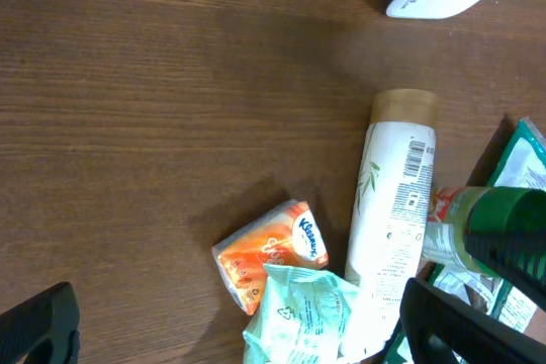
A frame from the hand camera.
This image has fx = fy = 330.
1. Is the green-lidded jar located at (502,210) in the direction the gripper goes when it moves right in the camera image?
yes
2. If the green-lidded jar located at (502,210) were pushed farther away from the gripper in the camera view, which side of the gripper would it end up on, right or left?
right
